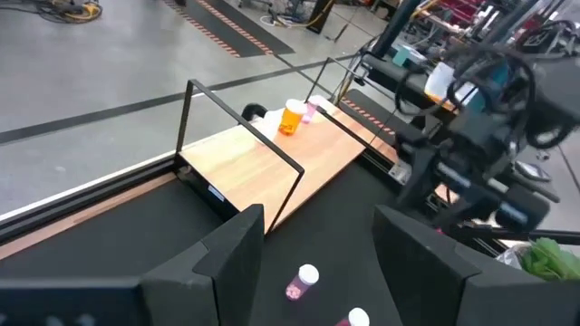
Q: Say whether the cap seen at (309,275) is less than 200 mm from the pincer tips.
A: No
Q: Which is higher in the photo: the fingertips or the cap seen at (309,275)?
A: The fingertips
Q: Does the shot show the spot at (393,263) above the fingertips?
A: No
